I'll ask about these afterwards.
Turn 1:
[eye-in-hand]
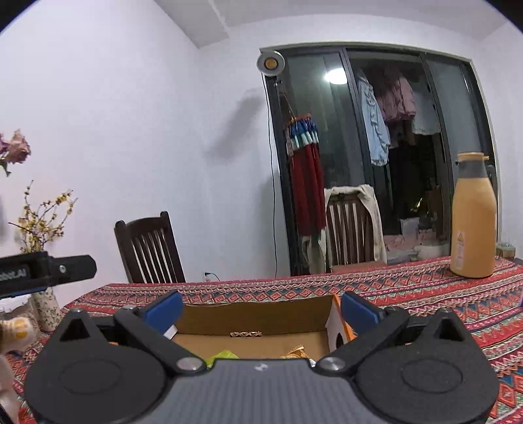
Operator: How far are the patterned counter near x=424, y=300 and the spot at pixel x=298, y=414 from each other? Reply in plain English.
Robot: Straight-line distance, the patterned counter near x=424, y=300 to the spot at pixel x=298, y=414: 51.2 centimetres.
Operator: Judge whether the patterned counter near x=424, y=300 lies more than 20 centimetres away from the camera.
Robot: Yes
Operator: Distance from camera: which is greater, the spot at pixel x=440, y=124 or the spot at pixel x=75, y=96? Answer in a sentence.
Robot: As for the spot at pixel x=440, y=124 and the spot at pixel x=75, y=96, the farther away is the spot at pixel x=440, y=124.
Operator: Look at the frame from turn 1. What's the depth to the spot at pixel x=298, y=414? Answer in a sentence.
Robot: The z-distance from the camera to the spot at pixel x=298, y=414 is 3.9 centimetres.
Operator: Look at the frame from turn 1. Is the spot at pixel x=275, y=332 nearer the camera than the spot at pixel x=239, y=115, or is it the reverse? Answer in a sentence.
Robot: Checking the spot at pixel x=275, y=332 against the spot at pixel x=239, y=115, the one with less depth is the spot at pixel x=275, y=332.
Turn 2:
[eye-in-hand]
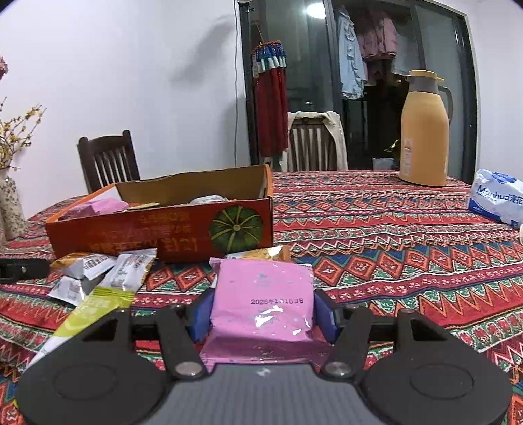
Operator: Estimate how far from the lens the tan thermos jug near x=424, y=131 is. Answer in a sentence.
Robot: The camera sees the tan thermos jug near x=424, y=131 at a depth of 52.1 centimetres.
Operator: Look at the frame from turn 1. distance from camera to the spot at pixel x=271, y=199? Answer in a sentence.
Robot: The spot at pixel x=271, y=199 lies at roughly 194.4 centimetres from the camera.
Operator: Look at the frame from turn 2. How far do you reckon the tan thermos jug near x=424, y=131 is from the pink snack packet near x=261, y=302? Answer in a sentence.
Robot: The estimated distance from the pink snack packet near x=261, y=302 to the tan thermos jug near x=424, y=131 is 62.3 centimetres.
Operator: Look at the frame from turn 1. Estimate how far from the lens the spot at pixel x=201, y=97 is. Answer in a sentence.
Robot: Seen from the camera, the spot at pixel x=201, y=97 lies at a depth of 186.9 centimetres.
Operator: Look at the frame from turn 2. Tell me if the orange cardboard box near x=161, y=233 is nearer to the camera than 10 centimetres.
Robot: No
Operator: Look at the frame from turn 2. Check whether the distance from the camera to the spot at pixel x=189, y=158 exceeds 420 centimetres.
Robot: No
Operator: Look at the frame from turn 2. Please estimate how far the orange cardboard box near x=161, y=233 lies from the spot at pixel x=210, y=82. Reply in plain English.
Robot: Straight-line distance, the orange cardboard box near x=161, y=233 to the spot at pixel x=210, y=82: 190.3 centimetres.
